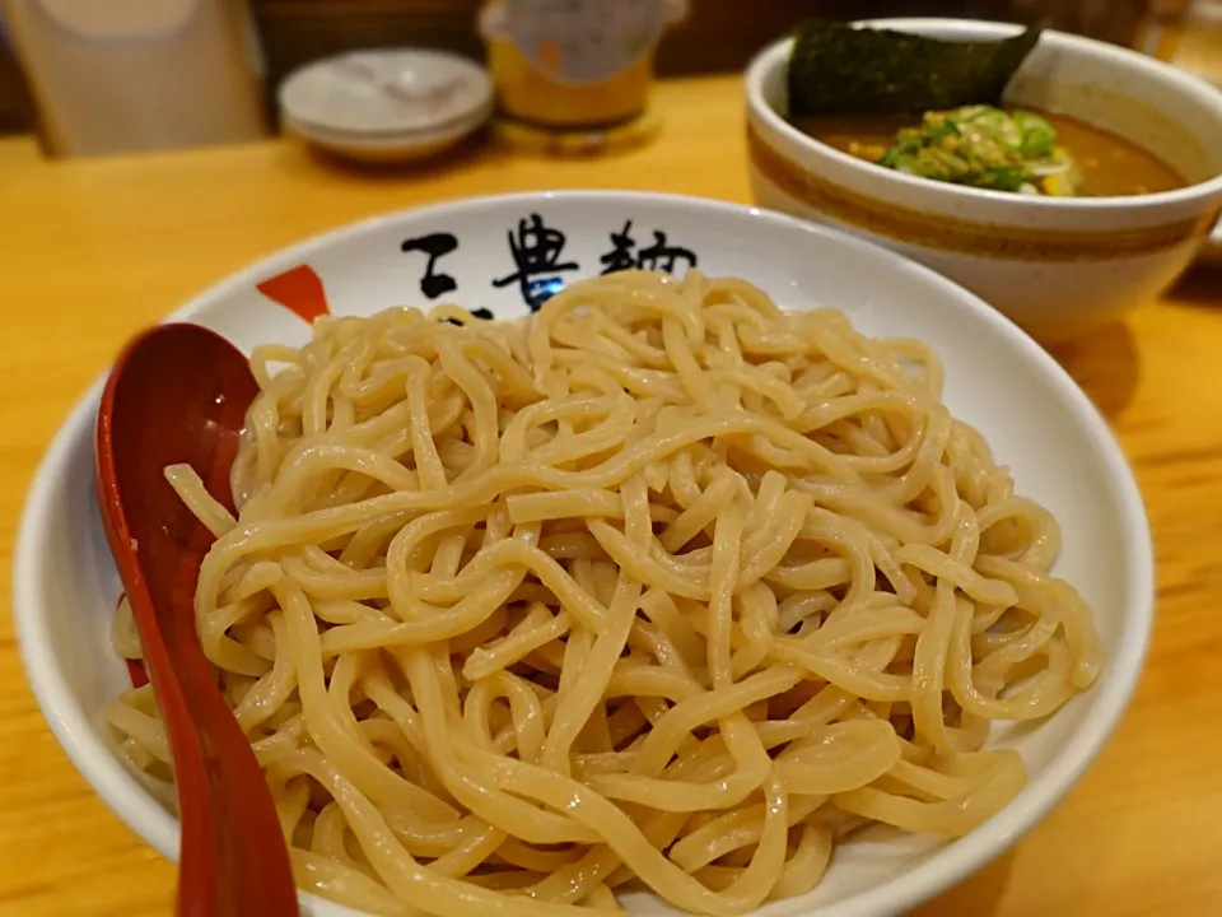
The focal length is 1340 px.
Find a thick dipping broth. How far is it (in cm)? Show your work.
Location: (1072, 138)
Endpoints: (793, 122), (1186, 184)
Size in the image = sqrt((1186 - 793)^2 + (184 - 122)^2) = 398 px
Physical size: about 12.8 cm
Depth = focal length * physical size / size in the image = 1340 * 12.8 / 398 = 43.1 cm
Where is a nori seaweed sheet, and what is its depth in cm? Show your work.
Location: (896, 70)
Endpoints: (789, 73), (1021, 63)
Size in the image = sqrt((1021 - 789)^2 + (73 - 63)^2) = 232 px
Physical size: about 7.6 cm
Depth = focal length * physical size / size in the image = 1340 * 7.6 / 232 = 43.9 cm
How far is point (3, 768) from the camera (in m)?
0.33
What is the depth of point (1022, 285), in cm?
38.6
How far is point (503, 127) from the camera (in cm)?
58.9
